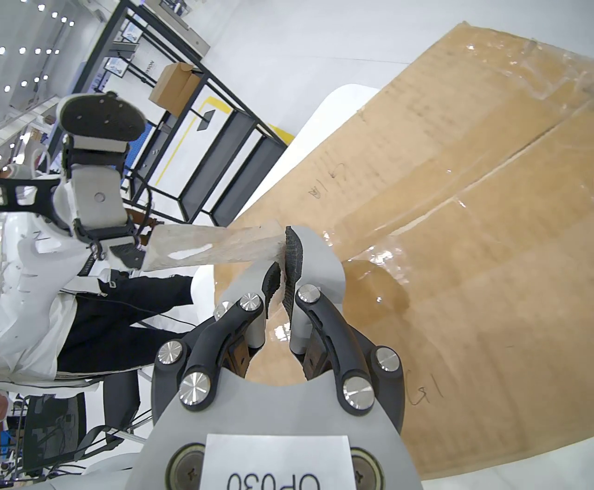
Please report the distance between the lens and pixel (365, 46). I need it in centimeters. Just the number.
127.8

What's the distance to pixel (70, 340) from the camera position (centimeters)? Just the number.
64.5

If you measured straight from pixel (432, 312) to pixel (365, 46) with a ruler, what would you get (centimeters)? Just the number.
171.6

Judging from the image, how far is pixel (369, 19) from pixel (365, 170) (centimeters)? Just the number.
184.0

Which is nearest the camera out of pixel (432, 312) and pixel (380, 182)?
pixel (432, 312)

Estimate how far pixel (515, 336) lies from pixel (380, 182) in the physical scene. I need it in centimeters. Just the number.
11.2

At what distance from the camera does pixel (365, 170) appear (centimeters)? Just the number.
16.6

I'd like the distance from the camera to pixel (515, 336). I need it in centimeters. Just the number.
8.8

